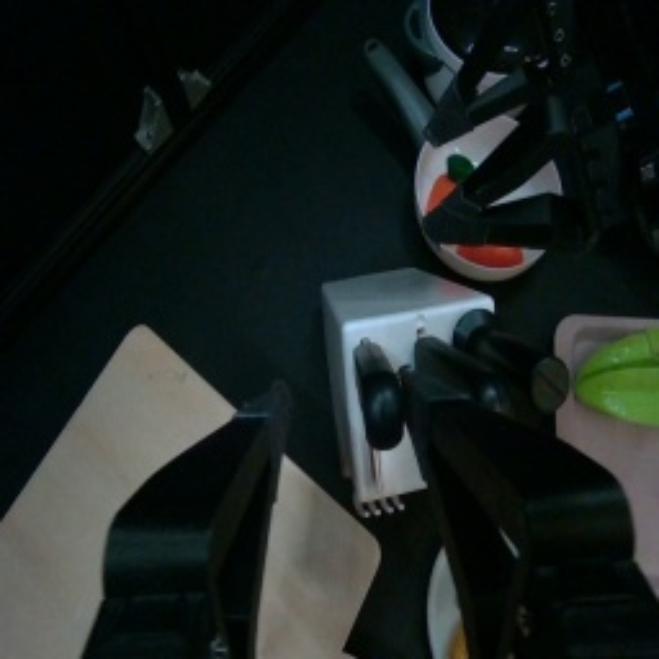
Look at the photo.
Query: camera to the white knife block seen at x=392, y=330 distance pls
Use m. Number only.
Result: 0.194
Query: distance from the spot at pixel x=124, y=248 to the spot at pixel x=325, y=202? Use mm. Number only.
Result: 181
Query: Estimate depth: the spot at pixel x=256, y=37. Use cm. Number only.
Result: 39.5
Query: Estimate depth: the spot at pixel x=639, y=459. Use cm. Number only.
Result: 29.9
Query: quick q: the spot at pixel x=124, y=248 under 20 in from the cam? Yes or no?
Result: Yes.
